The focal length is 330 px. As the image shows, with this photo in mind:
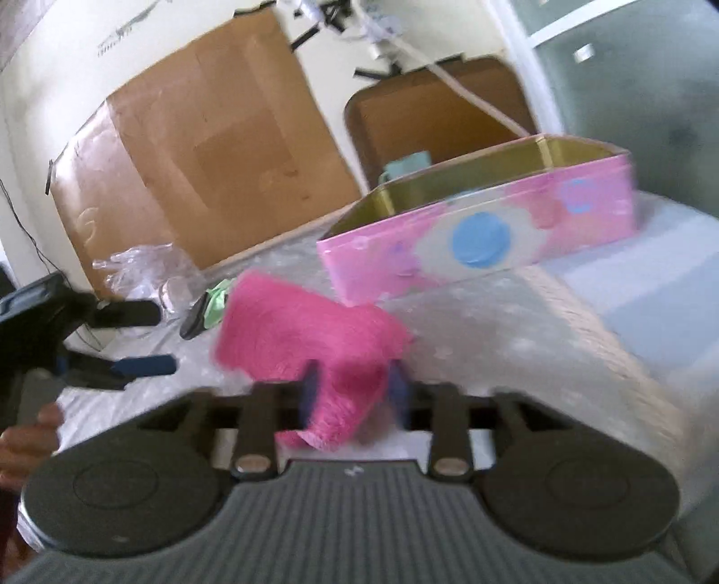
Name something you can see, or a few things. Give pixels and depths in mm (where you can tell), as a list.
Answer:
- open pink tin (477, 234): 271 mm
- fluffy pink cloth (315, 333)

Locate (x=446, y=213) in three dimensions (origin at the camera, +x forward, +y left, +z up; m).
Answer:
(0.271, -0.081, 0.062)

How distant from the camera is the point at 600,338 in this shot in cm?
14.4

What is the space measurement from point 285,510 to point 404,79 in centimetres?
67.6

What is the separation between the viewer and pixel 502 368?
162 mm

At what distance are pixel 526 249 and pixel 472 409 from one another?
0.713 ft

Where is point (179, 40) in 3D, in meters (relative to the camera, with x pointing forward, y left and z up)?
(0.510, 0.389, 0.549)

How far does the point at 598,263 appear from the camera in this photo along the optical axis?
193mm

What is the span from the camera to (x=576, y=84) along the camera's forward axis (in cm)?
36.9

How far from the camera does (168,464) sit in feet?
0.16

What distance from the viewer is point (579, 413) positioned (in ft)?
0.38

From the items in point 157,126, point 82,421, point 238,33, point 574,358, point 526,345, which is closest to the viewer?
point 574,358

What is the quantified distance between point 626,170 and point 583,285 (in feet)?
0.45

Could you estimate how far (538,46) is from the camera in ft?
1.33

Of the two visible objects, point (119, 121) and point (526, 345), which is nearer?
point (526, 345)

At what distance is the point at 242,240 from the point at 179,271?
162 mm

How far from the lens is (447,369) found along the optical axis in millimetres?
181

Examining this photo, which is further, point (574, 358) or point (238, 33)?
point (238, 33)
